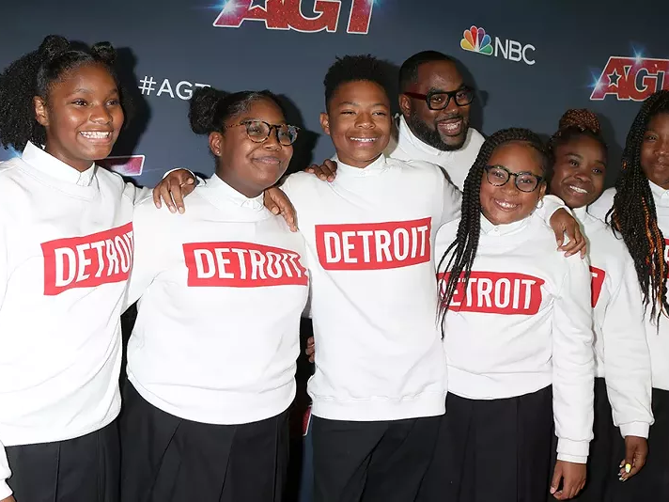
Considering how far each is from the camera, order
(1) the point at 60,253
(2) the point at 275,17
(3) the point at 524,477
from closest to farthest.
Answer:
(1) the point at 60,253 < (3) the point at 524,477 < (2) the point at 275,17

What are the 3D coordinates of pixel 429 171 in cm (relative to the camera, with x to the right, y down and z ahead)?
(28, -23, 216)

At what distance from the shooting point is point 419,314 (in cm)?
203

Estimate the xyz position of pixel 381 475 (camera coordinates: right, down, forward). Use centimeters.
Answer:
(14, 65, 213)

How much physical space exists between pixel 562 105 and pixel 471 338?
161cm

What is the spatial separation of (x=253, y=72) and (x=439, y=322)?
1249 millimetres

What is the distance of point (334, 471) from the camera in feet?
6.82

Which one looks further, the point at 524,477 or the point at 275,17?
the point at 275,17

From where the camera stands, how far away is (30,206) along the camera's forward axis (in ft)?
5.34

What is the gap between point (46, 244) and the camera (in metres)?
1.63

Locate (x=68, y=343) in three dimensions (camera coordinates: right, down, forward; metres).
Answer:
(-0.61, 0.21, 1.69)

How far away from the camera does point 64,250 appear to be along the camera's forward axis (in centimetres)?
166

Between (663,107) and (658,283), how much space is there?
1.78 ft

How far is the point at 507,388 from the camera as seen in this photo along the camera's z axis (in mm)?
2007

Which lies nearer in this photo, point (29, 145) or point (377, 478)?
point (29, 145)

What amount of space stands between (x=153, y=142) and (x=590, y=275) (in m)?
1.59

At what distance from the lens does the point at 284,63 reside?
9.12 feet

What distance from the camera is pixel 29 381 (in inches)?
64.7

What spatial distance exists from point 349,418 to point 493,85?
1.72 meters

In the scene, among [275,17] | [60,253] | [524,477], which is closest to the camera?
[60,253]

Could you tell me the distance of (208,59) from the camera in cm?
267

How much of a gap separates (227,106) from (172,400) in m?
0.78
